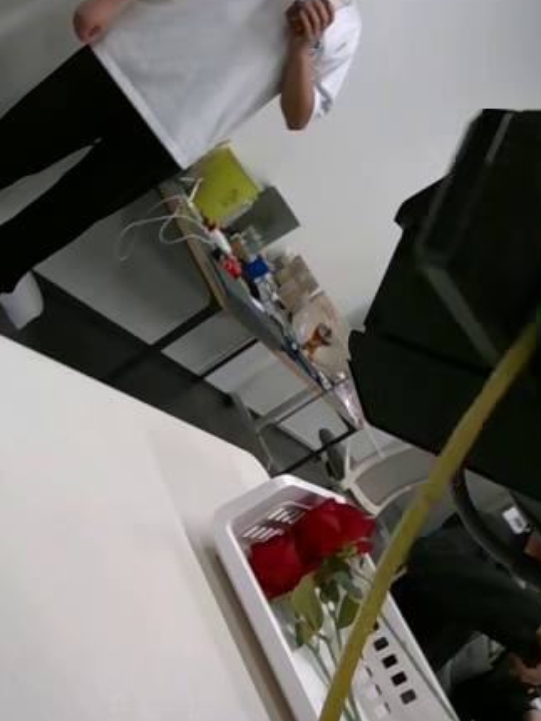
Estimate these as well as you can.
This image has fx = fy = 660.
Q1. How far off is the spot at (161, 464) from whoever took this picture?
A1. 2.5 ft

Q2. Please determine how far apart the spot at (437, 121) and the spot at (183, 608) are.
A2. 9.0 ft

Q3. What's the depth of the spot at (141, 576) in this frame?
A3. 1.9 ft

Q4. Is the spot at (183, 608) or the spot at (347, 114) the nearer one?
A4. the spot at (183, 608)

Q5. How far back from the lens is the spot at (437, 121)?
A5. 9.5 ft

Q6. does the spot at (94, 373) exceed 7 ft in distance from the camera
A6. yes

